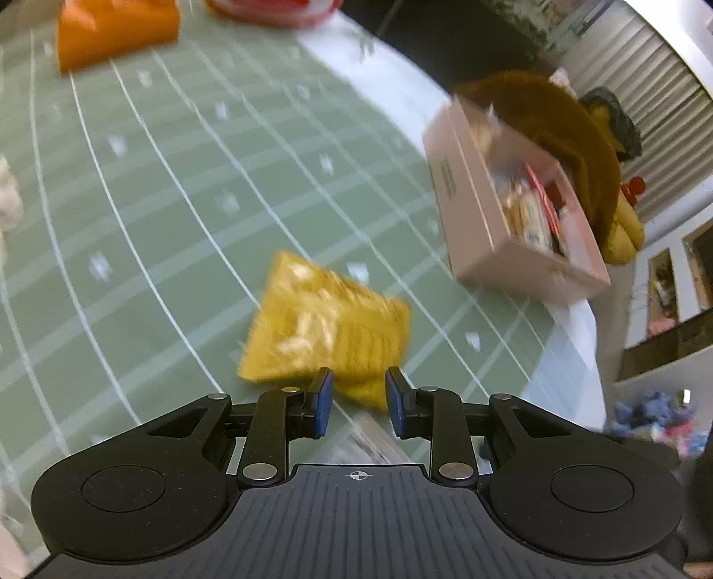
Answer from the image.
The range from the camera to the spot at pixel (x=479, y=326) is 0.27 m.
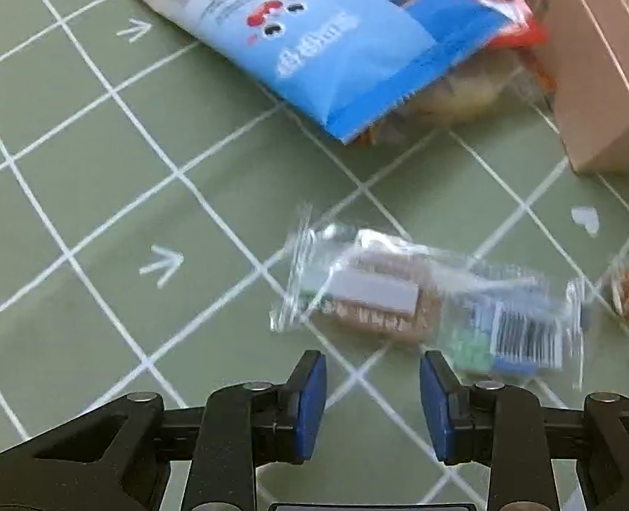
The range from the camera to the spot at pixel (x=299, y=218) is 0.18 m.
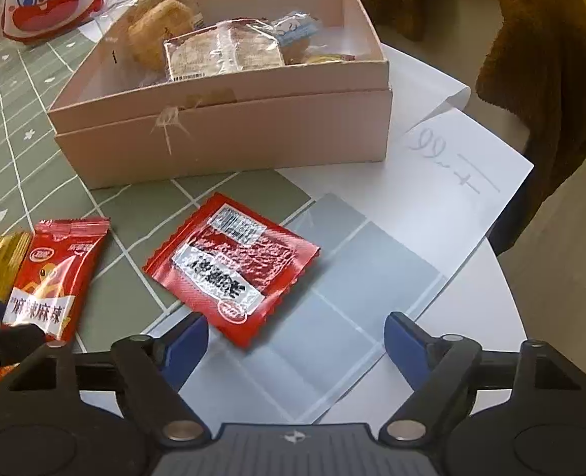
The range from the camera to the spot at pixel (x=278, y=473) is 0.05 m.
